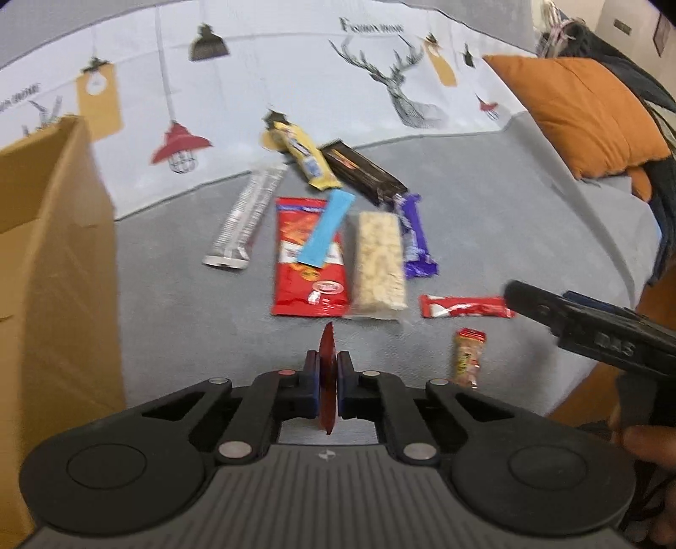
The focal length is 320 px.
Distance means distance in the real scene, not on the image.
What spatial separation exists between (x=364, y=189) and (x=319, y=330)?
0.597ft

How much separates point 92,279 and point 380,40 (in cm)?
56.1

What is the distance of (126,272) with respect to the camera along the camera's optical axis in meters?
0.254

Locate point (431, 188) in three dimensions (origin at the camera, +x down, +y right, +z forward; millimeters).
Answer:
(-120, 127, 374)

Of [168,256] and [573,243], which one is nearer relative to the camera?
[168,256]

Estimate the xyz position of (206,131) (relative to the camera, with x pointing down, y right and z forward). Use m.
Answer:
(-0.191, -0.157, 0.341)

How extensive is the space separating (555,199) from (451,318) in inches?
14.06

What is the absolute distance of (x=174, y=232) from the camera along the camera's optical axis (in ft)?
0.938

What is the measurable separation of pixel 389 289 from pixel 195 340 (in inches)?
6.26

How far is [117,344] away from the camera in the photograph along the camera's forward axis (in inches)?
8.25

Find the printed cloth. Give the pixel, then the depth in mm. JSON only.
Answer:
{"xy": [254, 85], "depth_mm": 362}

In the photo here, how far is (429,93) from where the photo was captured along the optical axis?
48.7 cm

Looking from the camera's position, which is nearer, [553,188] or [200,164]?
[200,164]

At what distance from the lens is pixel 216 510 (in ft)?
0.133

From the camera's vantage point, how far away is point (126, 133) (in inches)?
11.73

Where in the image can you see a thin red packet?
[328, 359]

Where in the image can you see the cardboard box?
(51,262)

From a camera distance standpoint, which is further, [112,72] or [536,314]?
[112,72]

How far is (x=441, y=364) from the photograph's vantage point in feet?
0.792

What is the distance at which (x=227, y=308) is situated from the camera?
24.7cm
